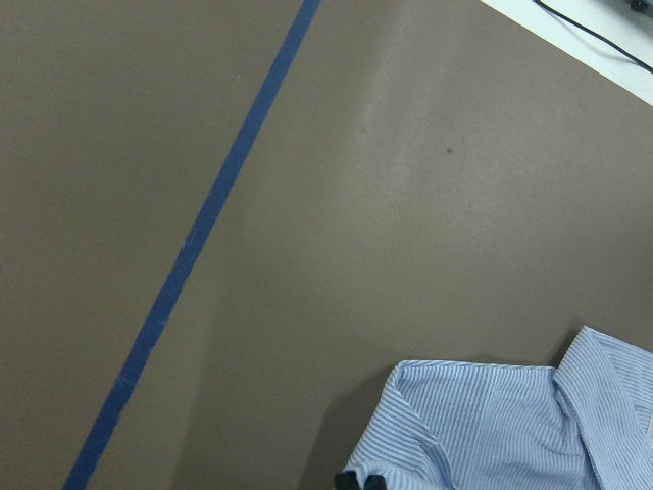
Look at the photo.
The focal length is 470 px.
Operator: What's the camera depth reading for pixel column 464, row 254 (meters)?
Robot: 0.302
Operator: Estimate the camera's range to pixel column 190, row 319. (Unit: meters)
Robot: 0.254
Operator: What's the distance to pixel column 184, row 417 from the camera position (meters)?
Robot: 0.246
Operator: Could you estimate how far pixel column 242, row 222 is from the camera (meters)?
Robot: 0.269
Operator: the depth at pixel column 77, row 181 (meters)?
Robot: 0.250
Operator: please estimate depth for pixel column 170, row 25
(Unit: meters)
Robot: 0.276
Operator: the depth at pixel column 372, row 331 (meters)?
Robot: 0.279
